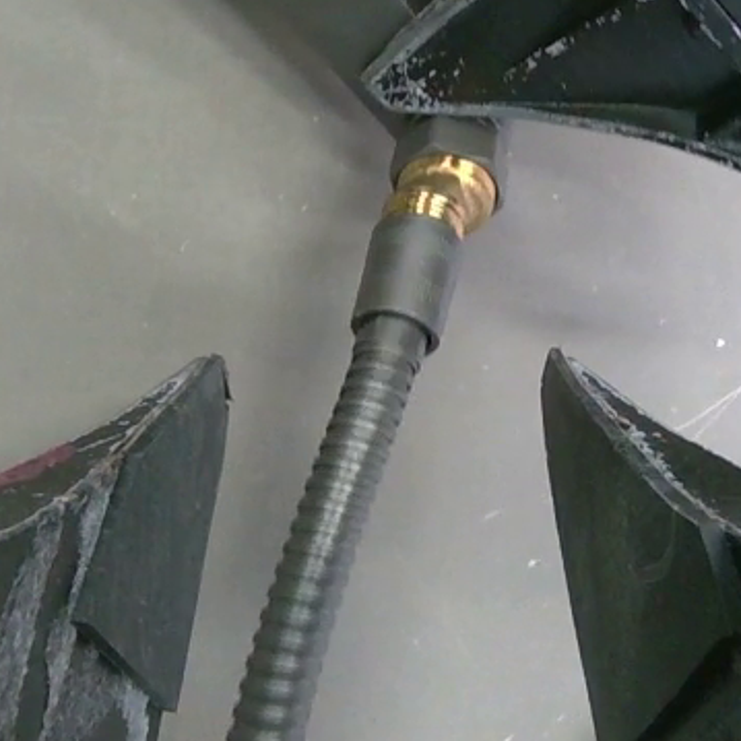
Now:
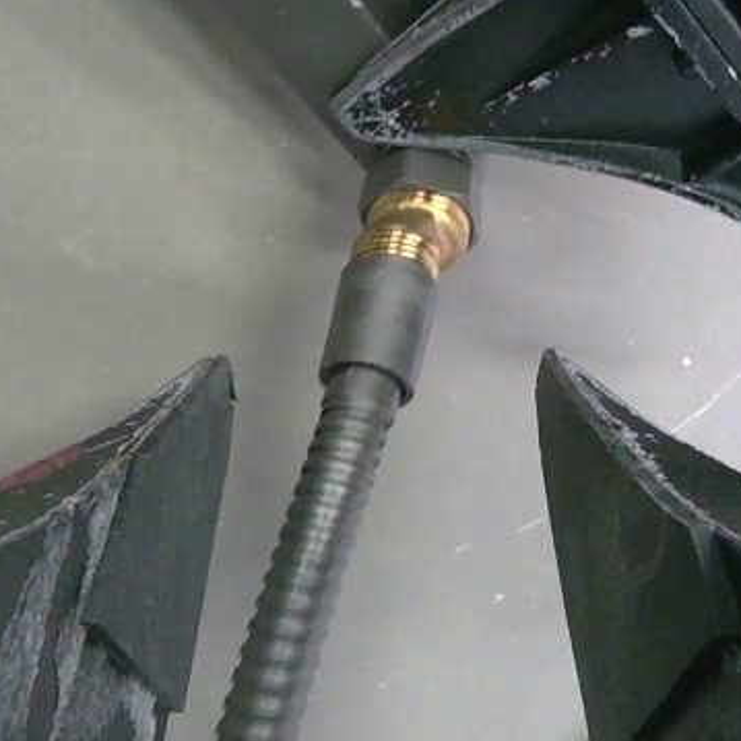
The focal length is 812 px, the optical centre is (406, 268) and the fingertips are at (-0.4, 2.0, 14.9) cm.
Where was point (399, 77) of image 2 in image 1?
[424, 48]
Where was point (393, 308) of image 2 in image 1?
[419, 262]
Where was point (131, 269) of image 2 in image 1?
[172, 234]
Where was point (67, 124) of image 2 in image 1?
[112, 97]
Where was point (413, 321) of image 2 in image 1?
[438, 275]
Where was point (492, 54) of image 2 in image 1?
[510, 23]
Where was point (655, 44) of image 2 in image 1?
[663, 7]
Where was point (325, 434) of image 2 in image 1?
[355, 376]
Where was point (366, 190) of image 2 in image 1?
[396, 158]
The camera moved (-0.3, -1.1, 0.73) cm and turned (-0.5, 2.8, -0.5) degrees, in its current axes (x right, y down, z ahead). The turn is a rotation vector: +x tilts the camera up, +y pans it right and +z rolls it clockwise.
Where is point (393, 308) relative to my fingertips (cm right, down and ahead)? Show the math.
Same point in image 1: (419, 262)
Lens distortion: small
With the camera's turn undone = (419, 262) rotated by (0.5, -2.8, 0.5) degrees = (379, 255)
Shift in y = 255 - 308 = -53 px
Pixels from centre = 255 - 268 = -13 px
Depth = (focal length * move down - pixels from centre * move ahead) / shift = (812 * (-1.1) - (-13) * 0.73) / (-53) = (-893.2 - (-9.49)) / (-53) = -883.71 / (-53) = 16.7 cm
Right of the camera = (x - centre x) * depth / focal length = (393 - 406) * 16.7 / 812 = -0.3 cm
Down from the camera = (y - centre y) * depth / focal length = (308 - 268) * 16.7 / 812 = 0.8 cm
Offset = (right, down, depth) - fingertips = (-0.3, 0.8, 16.7) - (-0.4, 2.0, 14.9) = (0.1, -1.2, 1.8) cm
Is that point where the fingertips would close? no
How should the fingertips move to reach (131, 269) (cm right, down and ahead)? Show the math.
Same point in image 1: (172, 234)
Lens distortion: small
With the camera's turn undone = (172, 234) rotated by (0.5, -2.8, 0.5) degrees = (129, 224)
Shift in y = 224 - 269 = -45 px
Pixels from centre = 224 - 268 = -44 px
Depth = (focal length * move down - pixels from centre * move ahead) / shift = (812 * (-1.1) - (-44) * 0.73) / (-45) = (-893.2 - (-32.12)) / (-45) = -861.08 / (-45) = 19.1 cm
Right of the camera = (x - centre x) * depth / focal length = (131 - 406) * 19.1 / 812 = -6.5 cm
Down from the camera = (y - centre y) * depth / focal length = (269 - 268) * 19.1 / 812 = 0.0 cm
Offset = (right, down, depth) - fingertips = (-6.5, 0.0, 19.1) - (-0.4, 2.0, 14.9) = (-6.1, -2.0, 4.2) cm
Is that point where the fingertips would close? no
